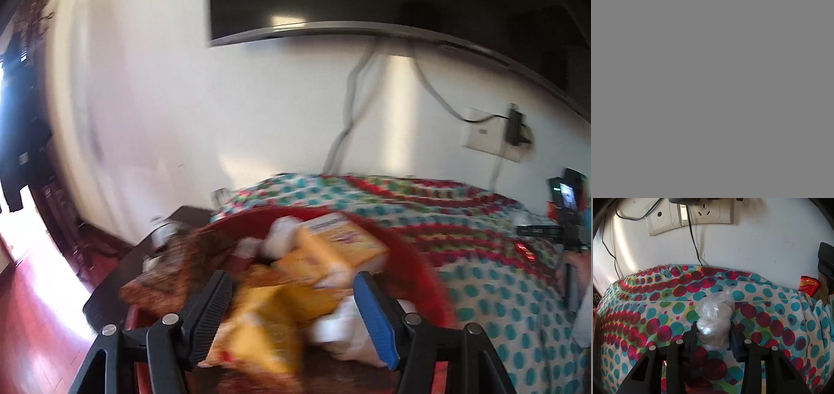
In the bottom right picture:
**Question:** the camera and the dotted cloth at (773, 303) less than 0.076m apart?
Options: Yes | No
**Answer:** No

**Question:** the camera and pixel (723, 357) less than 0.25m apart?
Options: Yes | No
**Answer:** Yes

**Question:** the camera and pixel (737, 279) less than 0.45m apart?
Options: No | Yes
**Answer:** Yes

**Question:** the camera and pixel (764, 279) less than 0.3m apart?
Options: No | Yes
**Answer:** Yes

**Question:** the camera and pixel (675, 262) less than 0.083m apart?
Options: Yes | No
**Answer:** No

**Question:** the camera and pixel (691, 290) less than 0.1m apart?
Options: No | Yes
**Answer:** No

